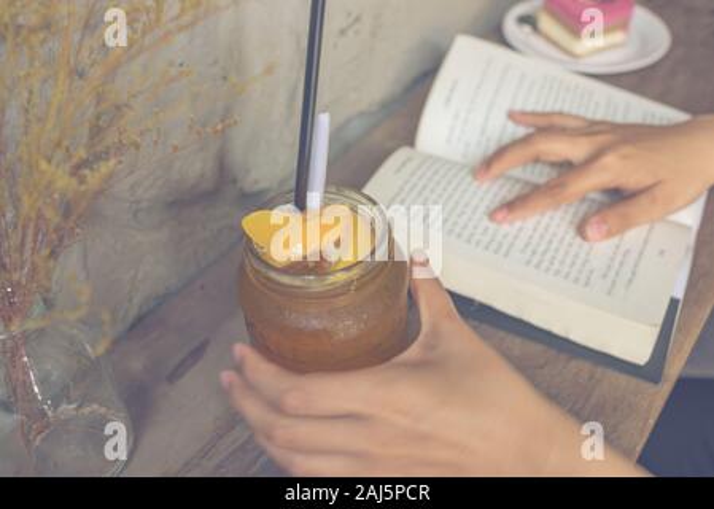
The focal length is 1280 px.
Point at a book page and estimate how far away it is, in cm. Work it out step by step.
Location: (538, 250)
Endpoints: (369, 183), (668, 301)
Span in the image = √((668 - 369)² + (301 - 183)²) = 321 px
Actual span ≈ 19.5 cm
Distance = focal length · actual span / span in the image = 1280 · 19.5 / 321 = 77.8 cm
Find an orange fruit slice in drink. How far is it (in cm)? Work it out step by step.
Location: (310, 236)
Endpoints: (245, 233), (372, 239)
Span in the image = √((372 - 245)² + (239 - 233)²) = 127 px
Actual span ≈ 6.3 cm
Distance = focal length · actual span / span in the image = 1280 · 6.3 / 127 = 63.5 cm
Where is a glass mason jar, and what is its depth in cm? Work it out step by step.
Location: (329, 301)
Endpoints: (248, 330), (407, 274)
Span in the image = √((407 - 248)² + (330 - 274)²) = 169 px
Actual span ≈ 8.6 cm
Distance = focal length · actual span / span in the image = 1280 · 8.6 / 169 = 65.1 cm
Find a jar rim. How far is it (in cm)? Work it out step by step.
Location: (337, 274)
Endpoints: (259, 269), (387, 217)
Span in the image = √((387 - 259)² + (269 - 217)²) = 138 px
Actual span ≈ 7.0 cm
Distance = focal length · actual span / span in the image = 1280 · 7.0 / 138 = 64.9 cm
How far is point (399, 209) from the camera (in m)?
0.807
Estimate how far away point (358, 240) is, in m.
0.642
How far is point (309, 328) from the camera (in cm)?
64.3
